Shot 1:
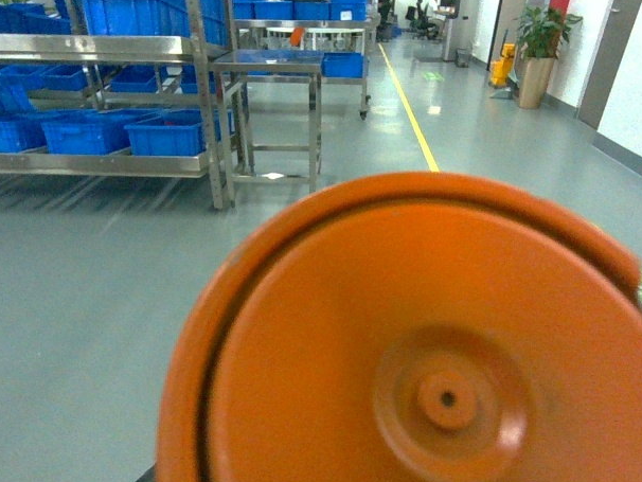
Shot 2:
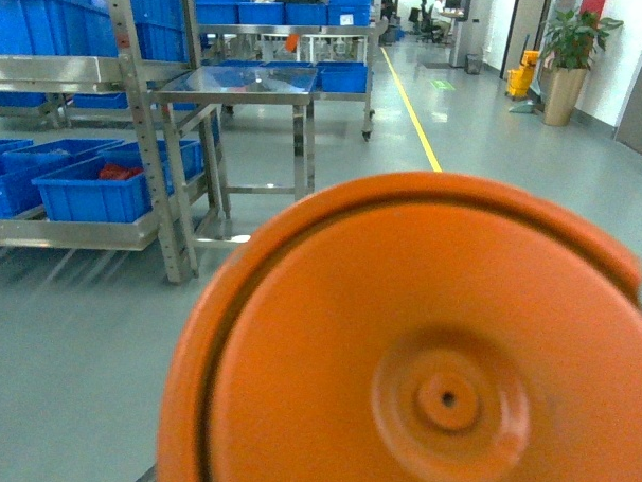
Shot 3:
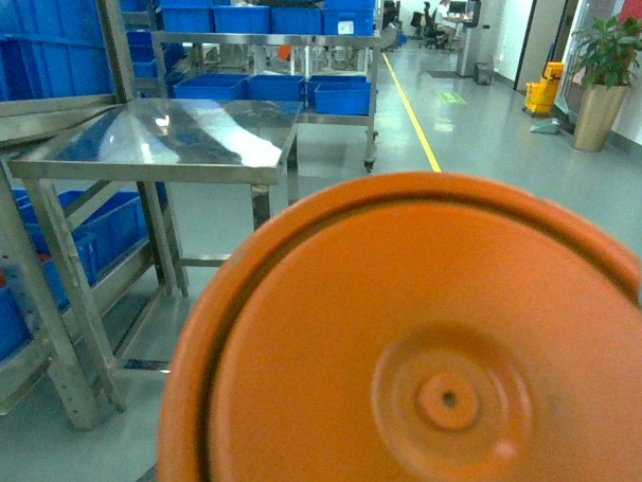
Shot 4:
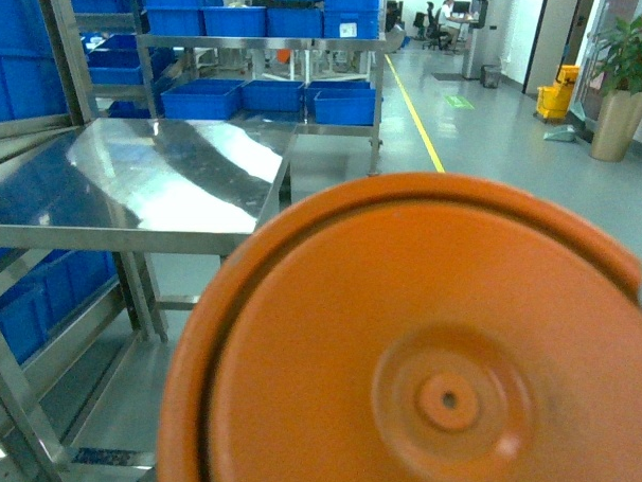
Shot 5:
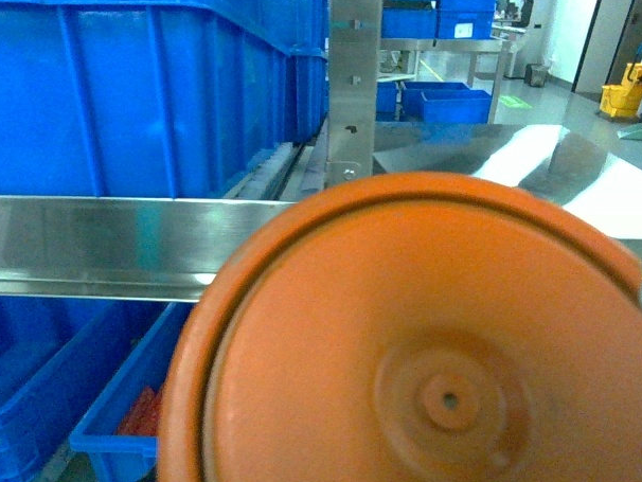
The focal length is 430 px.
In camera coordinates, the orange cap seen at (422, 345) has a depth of 9.1 cm.
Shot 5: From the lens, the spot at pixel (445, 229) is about 9.9 cm away.
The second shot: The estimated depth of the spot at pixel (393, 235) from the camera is 8.5 cm.
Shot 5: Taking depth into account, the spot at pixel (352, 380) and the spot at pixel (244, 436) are 2.4 cm apart.
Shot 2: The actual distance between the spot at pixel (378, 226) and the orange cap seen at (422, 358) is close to 2.7 cm.
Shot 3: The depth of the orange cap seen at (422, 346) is 8.7 cm.
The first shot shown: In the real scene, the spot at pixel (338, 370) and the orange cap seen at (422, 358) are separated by 2.0 cm, point to point.
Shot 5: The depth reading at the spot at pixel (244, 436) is 8.2 cm.
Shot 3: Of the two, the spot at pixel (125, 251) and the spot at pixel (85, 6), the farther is the spot at pixel (125, 251).
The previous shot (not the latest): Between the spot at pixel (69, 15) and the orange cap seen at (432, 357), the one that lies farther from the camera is the spot at pixel (69, 15).
